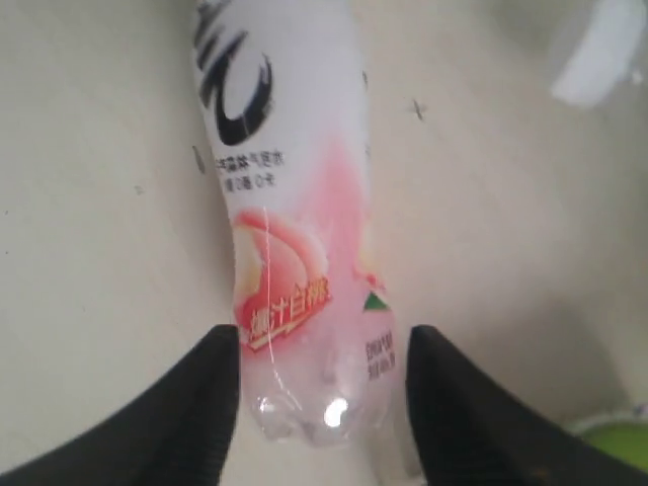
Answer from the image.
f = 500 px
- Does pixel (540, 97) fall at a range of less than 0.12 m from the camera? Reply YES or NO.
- NO
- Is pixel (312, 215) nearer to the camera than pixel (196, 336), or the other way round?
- Pixel (312, 215)
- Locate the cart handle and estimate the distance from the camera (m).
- No cart handle in view, so I can't say.
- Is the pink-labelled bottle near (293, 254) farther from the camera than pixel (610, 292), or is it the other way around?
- Pixel (610, 292)
